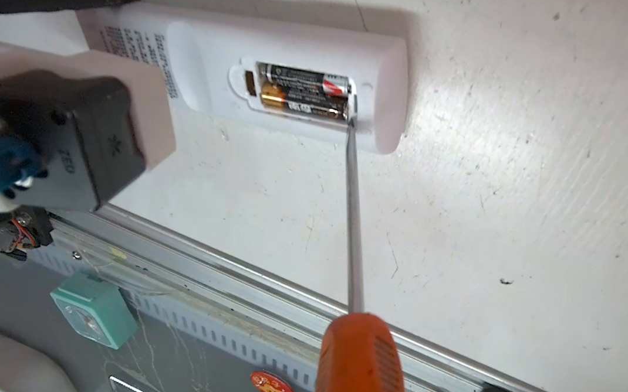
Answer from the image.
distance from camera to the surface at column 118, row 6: 0.216 m.
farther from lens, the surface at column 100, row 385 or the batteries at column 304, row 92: The surface at column 100, row 385.
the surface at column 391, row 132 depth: 0.186 m.
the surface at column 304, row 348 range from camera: 0.339 m.
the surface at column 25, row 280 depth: 0.512 m.
